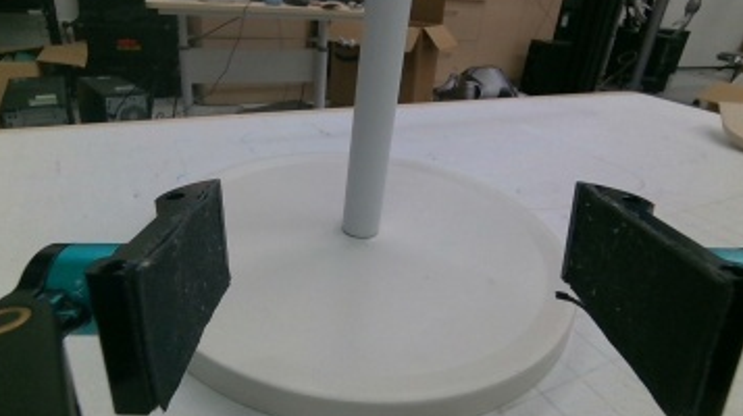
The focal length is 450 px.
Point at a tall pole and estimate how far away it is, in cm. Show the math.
Position in the image: (363, 175)
Opposite edges: (359, 83), (398, 88)
Apparent size = √((398 − 359)² + (88 − 83)²) = 39 px
Physical size ≈ 1.7 cm
Depth = focal length × physical size ÷ apparent size = 450 × 1.7 ÷ 39 = 19.6 cm
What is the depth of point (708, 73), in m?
4.612
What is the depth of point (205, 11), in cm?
140.6
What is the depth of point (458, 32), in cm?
303.0
